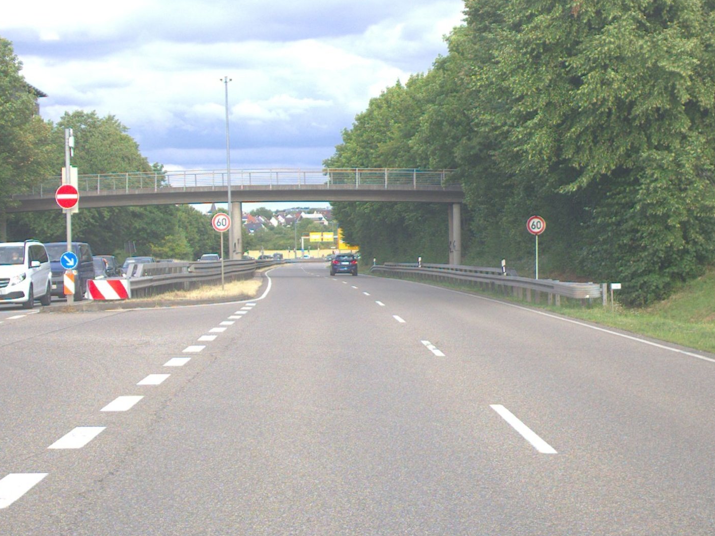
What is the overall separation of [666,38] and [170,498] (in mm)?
37003

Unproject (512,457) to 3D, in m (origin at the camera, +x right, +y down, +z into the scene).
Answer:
(1.14, 1.38, 12.77)

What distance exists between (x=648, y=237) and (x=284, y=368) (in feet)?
93.9

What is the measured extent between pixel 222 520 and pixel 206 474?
1.95m

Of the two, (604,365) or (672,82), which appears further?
(672,82)

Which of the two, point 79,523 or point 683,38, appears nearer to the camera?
point 79,523

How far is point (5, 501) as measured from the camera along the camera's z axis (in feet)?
34.1

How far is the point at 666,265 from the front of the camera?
156 feet

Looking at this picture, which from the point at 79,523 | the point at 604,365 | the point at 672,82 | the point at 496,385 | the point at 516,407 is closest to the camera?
the point at 79,523

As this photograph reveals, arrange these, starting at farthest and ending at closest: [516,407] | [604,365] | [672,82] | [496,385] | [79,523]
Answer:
[672,82]
[604,365]
[496,385]
[516,407]
[79,523]

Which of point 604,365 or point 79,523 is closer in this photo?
point 79,523

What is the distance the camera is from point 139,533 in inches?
364

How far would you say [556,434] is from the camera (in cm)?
1435

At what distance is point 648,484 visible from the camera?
11395 mm

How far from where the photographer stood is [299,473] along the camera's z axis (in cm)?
1173

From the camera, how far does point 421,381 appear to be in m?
20.0

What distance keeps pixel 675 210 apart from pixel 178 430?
3352 cm

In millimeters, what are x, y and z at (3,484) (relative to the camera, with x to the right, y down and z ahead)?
(-2294, 1394, 11228)

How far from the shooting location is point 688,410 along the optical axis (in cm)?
1664

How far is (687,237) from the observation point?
46782mm

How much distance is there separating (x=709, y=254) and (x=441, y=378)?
28311 millimetres

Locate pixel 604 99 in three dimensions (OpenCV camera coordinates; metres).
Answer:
(6.55, -4.42, 45.98)

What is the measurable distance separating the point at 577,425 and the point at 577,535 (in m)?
5.98
